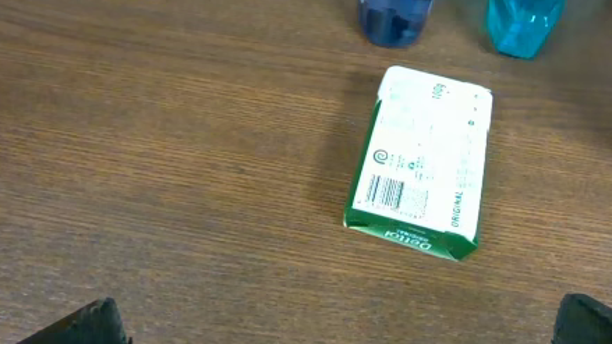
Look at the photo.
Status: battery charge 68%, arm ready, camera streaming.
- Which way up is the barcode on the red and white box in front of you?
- The box with the barcode is green and white, not red and white.
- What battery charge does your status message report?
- 68%
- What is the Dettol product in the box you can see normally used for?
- Washing hands and body
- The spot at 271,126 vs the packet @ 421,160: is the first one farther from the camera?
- yes
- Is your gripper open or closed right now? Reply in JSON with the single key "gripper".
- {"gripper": "open"}
